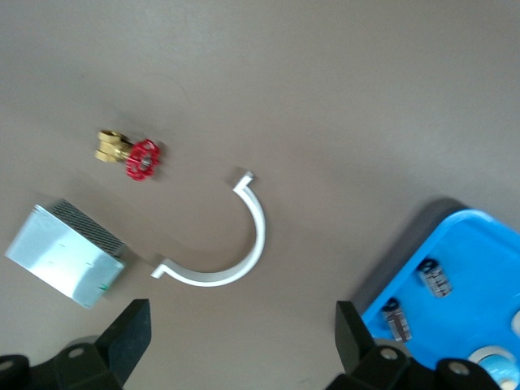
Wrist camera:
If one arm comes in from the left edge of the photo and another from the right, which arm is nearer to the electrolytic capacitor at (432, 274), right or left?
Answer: Right.
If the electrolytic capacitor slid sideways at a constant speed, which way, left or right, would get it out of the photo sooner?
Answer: Right.
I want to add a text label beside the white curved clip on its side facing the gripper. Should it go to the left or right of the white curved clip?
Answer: Right.
